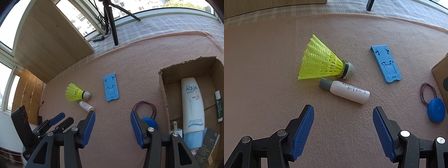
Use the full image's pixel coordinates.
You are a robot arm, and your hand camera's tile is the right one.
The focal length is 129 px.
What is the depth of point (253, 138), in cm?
13.1
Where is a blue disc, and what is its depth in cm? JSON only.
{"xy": [436, 113], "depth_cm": 18.7}
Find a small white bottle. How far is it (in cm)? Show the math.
Location: (349, 93)
Endpoints: (319, 81), (368, 99)
Apparent span = √((368 − 319)² + (99 − 81)²) = 52 px
Actual span ≈ 7.2 cm
Depth = focal length × actual span ÷ apparent span = 129 × 7.2 ÷ 52 = 17.9 cm
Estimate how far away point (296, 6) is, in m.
0.27
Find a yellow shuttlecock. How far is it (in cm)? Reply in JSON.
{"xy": [321, 64], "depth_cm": 16.0}
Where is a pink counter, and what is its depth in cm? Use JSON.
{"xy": [237, 87], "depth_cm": 15.7}
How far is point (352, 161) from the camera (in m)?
0.14
